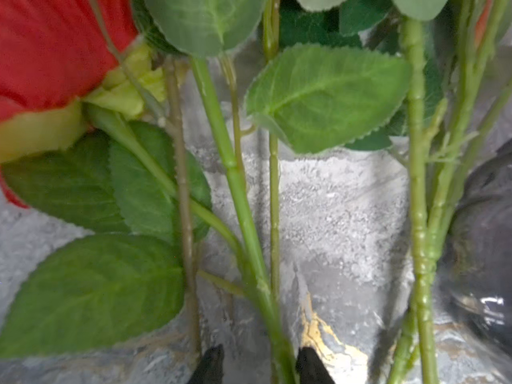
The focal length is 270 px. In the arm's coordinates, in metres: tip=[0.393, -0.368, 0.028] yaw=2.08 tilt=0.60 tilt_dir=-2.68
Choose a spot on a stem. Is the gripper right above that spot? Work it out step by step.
Stem: pixel (283, 355)
Where the gripper would land: (259, 365)
Error right in the image ~ 0.008 m
Error up in the image ~ 0.007 m
Image right, in the arm's axes = (cos(yaw), sin(yaw)) = (cos(2.08), sin(2.08)) = (-0.487, 0.873)
Image up, in the arm's axes = (-sin(yaw), cos(yaw)) = (-0.873, -0.487)
Move = error right * image right + error up * image up = 0.008 * (-0.487, 0.873) + 0.007 * (-0.873, -0.487) = (-0.010, 0.004) m
Target = tip + move = (0.393, -0.368) + (-0.010, 0.004) = (0.383, -0.364) m
Length of the move = sqrt((-0.010)**2 + 0.004**2) = 0.011 m
Lined up (within 0.02 m)? 0.011 < 0.02, so yes
